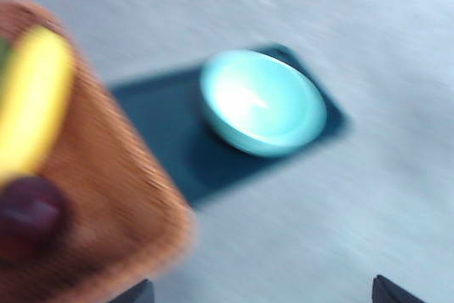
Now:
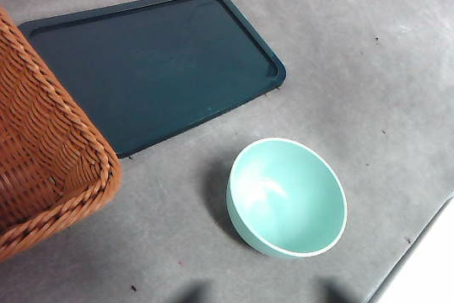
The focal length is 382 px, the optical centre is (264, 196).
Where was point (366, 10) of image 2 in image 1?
[429, 55]
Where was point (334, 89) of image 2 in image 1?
[398, 137]
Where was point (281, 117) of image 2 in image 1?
[345, 168]
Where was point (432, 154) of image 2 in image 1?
out of view
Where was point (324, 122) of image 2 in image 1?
[389, 172]
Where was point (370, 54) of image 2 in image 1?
[435, 100]
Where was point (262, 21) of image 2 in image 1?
[325, 73]
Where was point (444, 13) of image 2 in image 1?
out of view
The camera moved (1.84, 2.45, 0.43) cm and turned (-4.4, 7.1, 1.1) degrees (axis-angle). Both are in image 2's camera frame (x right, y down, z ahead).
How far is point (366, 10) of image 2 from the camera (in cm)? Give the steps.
Match in image 1: (429, 55)
Lens distortion: small
Without the rotation = (429, 55) rotated by (4.4, -7.1, -1.1) degrees = (377, 25)
Disparity in y = 25 - 10 = 15 px
Pixels from centre = 25 - 196 = -171 px
Depth = (focal length * move down - pixels from centre * move ahead) / disparity = (382 * 2.45 - (-171) * 0.43) / 15 = (935.9 - (-73.53)) / 15 = 1009.43 / 15 = 67.3 cm
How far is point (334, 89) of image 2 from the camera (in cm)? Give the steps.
Match in image 1: (398, 137)
Lens distortion: small
Without the rotation = (398, 137) rotated by (4.4, -7.1, -1.1) degrees = (347, 107)
Disparity in y = 107 - 89 = 18 px
Pixels from centre = 107 - 196 = -89 px
Depth = (focal length * move down - pixels from centre * move ahead) / disparity = (382 * 2.45 - (-89) * 0.43) / 18 = (935.9 - (-38.27)) / 18 = 974.17 / 18 = 54.1 cm
